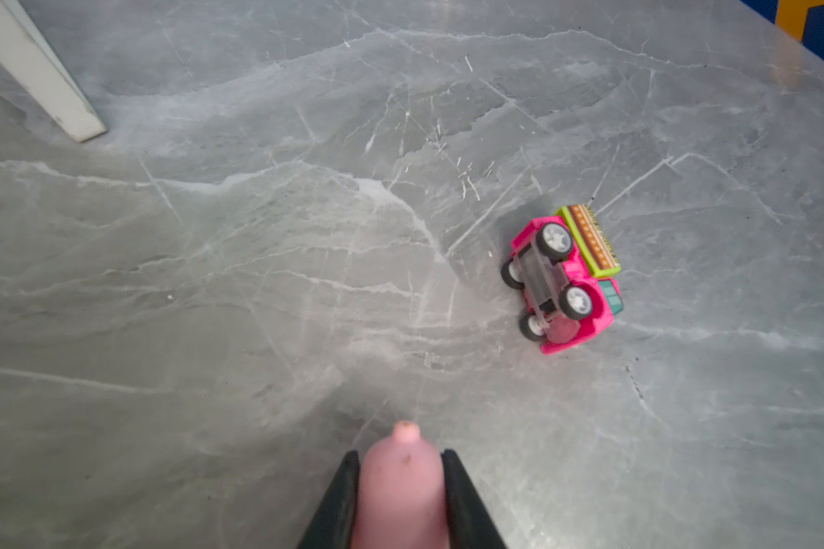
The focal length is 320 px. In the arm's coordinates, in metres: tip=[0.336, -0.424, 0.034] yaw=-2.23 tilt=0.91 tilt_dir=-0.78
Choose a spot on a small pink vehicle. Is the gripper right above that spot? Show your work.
Small pink vehicle: at (562, 266)
Going straight down, the gripper lands at: (398, 471)
Error right in the image ≈ 0.057 m
Error up in the image ≈ 0.060 m
Image right, in the arm's axes = (cos(yaw), sin(yaw)) = (cos(-2.23), sin(-2.23)) = (-0.612, -0.790)
Image up, in the arm's axes = (-sin(yaw), cos(yaw)) = (0.790, -0.612)
Move = error right * image right + error up * image up = 0.057 * (-0.612, -0.790) + 0.060 * (0.790, -0.612) = (0.013, -0.082) m
Goal = tip + move = (0.336, -0.424) + (0.013, -0.082) = (0.349, -0.506) m
Distance to move = sqrt(0.013^2 + (-0.082)^2) = 0.083 m
Lined up (within 0.02 m)? 0.083 >= 0.02, so no
